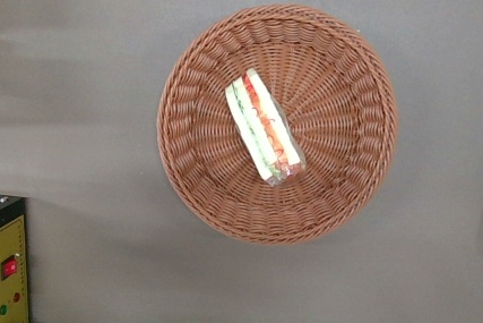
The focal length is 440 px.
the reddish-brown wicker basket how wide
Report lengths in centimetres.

About 29 cm.

